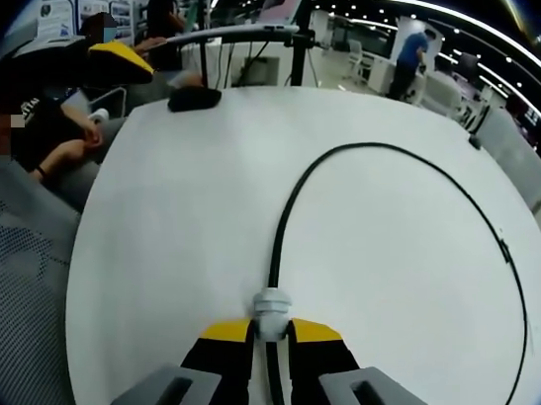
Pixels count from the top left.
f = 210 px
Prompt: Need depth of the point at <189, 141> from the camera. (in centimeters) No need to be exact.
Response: 26 centimeters.

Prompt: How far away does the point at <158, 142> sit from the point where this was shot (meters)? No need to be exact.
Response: 0.26 meters.

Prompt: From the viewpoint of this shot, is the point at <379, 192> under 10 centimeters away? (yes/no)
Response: No.

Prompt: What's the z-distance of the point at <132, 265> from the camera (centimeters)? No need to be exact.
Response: 14 centimeters.

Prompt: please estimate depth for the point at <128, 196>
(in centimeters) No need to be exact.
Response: 19 centimeters.

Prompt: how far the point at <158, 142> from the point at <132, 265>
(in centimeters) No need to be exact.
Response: 19 centimeters.

